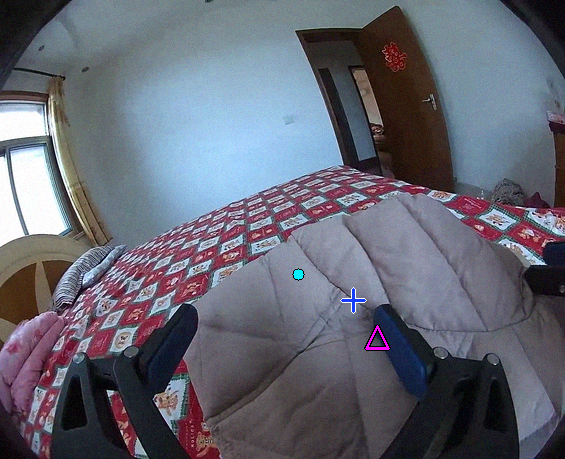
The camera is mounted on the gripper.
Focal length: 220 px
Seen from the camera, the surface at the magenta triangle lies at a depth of 9.4 cm.
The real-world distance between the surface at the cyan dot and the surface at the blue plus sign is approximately 3.7 cm.
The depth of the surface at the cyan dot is 13.4 cm.
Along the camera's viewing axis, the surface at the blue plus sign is 11.6 cm out.
